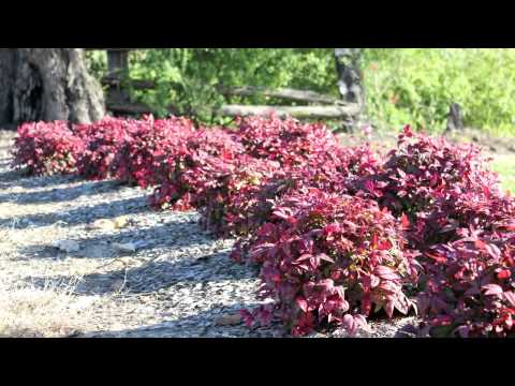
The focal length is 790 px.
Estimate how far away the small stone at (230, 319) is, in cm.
421.9
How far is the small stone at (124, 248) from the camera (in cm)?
604.5
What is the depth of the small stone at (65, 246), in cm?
624.6
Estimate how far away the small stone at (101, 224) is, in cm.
684.8
